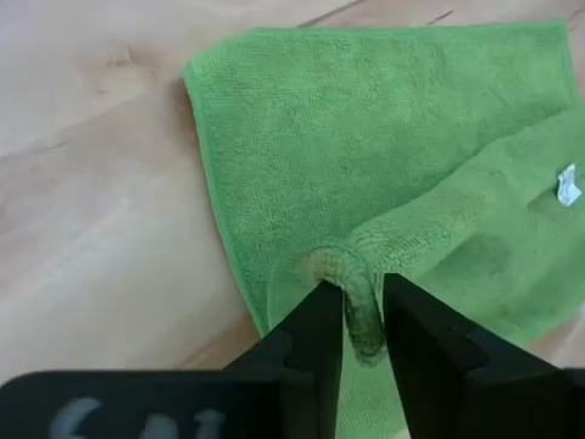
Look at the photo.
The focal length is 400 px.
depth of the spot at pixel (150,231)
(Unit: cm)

17.0 cm

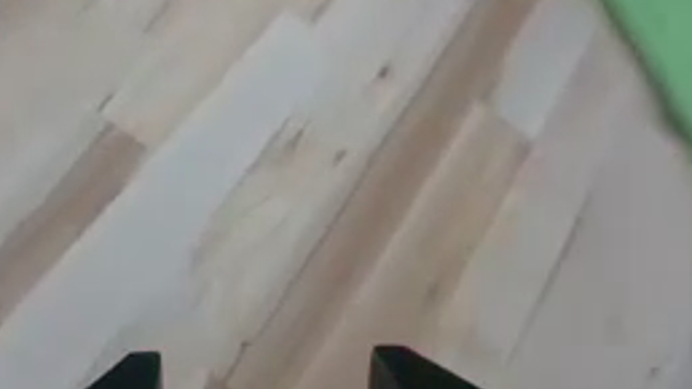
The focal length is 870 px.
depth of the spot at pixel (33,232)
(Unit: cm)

40.5 cm

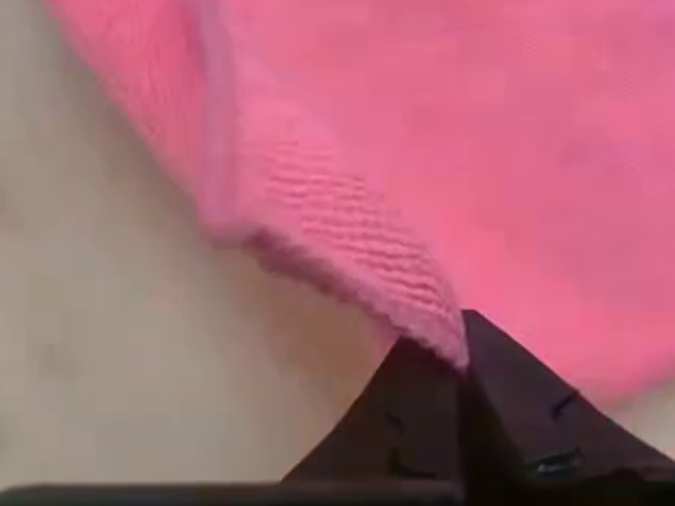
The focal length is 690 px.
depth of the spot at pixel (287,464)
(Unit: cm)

19.3 cm

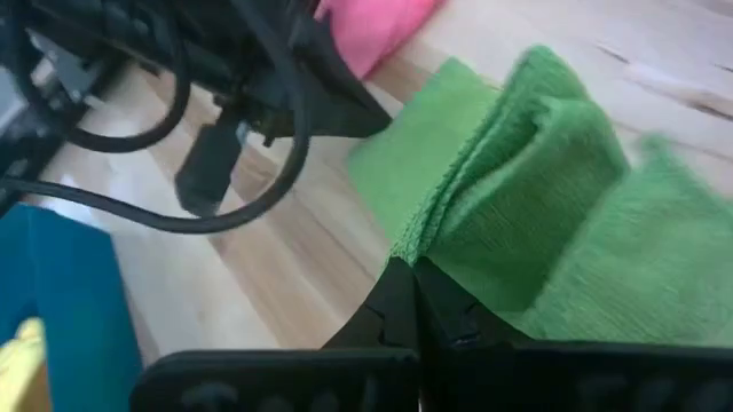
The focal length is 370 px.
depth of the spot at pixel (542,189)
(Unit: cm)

15.0 cm

